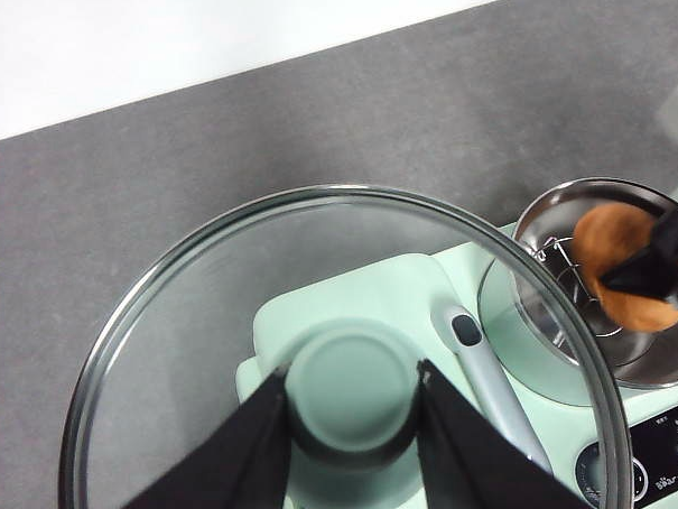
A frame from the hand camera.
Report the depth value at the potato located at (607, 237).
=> About 35.8cm
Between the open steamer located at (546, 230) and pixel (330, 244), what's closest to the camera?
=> The open steamer located at (546, 230)
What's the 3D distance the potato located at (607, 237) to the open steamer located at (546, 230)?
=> About 4.3cm
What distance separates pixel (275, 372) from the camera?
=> About 11.5cm
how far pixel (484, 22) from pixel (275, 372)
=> About 64.7cm
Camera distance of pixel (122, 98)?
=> About 58.8cm
